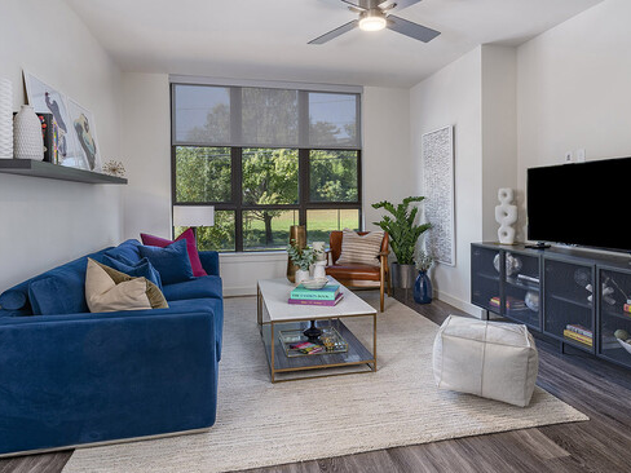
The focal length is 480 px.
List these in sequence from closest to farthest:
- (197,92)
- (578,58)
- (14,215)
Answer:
(14,215) → (578,58) → (197,92)

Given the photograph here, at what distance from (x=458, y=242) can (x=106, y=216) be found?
3.54m

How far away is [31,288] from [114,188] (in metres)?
2.88

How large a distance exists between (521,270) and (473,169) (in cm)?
131

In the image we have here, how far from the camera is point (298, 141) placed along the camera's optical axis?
5.96 m

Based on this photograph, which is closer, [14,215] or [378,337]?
[14,215]

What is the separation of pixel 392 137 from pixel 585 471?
16.0 feet

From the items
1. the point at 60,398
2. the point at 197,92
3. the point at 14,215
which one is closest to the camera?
the point at 60,398

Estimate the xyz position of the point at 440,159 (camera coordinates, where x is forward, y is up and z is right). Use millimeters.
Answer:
(5352, 879, 1431)

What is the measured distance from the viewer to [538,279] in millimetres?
3512

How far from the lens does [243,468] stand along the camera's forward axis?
6.77 ft

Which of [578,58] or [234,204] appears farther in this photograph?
[234,204]

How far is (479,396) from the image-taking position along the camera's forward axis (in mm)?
2638

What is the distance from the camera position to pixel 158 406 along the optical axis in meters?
2.29

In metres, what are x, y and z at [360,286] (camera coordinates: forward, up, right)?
(5.02, -0.53, 0.48)

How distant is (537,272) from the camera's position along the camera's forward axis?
3545 millimetres

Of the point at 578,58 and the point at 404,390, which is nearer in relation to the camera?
the point at 404,390

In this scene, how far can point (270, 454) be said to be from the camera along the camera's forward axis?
2.16m

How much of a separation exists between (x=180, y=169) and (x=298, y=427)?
4.11 meters

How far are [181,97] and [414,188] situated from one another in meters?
3.07

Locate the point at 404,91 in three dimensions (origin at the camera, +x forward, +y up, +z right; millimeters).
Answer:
(6256, 1934, 1184)

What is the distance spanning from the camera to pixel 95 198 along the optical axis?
4225 millimetres

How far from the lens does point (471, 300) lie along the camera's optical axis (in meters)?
4.49
